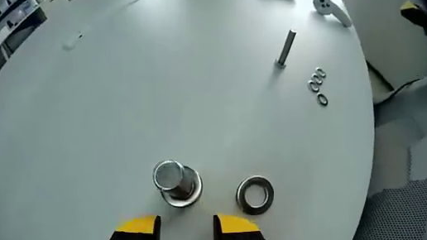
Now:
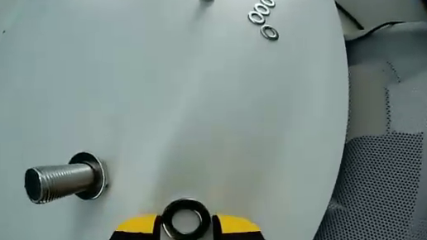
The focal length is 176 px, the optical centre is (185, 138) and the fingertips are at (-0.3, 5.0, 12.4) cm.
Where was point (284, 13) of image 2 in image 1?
[331, 82]
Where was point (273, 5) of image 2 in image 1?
[324, 75]
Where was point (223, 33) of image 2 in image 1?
[290, 96]
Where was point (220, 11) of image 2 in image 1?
[288, 77]
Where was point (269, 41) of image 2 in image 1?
[321, 106]
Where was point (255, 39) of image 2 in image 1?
[311, 103]
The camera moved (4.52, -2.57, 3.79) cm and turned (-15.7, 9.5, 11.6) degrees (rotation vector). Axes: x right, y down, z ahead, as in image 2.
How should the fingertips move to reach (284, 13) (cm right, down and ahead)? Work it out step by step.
In image 1: (331, 82)
Lens distortion: too large to triangulate
Depth by eye ≈ 14.1 cm
Right of the camera ≈ 11.5 cm
Down from the camera ≈ -14.6 cm
From the fingertips = (right, down, depth) - fingertips = (11.5, -14.6, 14.1) - (-0.3, 5.0, 12.4) = (11.8, -19.6, 1.7) cm
If I closed now, would that point be between the fingertips? no
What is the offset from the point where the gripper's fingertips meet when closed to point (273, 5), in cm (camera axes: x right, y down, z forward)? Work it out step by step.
In image 1: (324, 75)
Lens distortion: too large to triangulate
Depth by eye ≈ 14.1 cm
Right of the camera ≈ 10.3 cm
Down from the camera ≈ -15.6 cm
From the fingertips = (right, down, depth) - fingertips = (10.3, -15.6, 14.1) - (-0.3, 5.0, 12.4) = (10.6, -20.6, 1.7) cm
If I closed now, would that point be between the fingertips? no
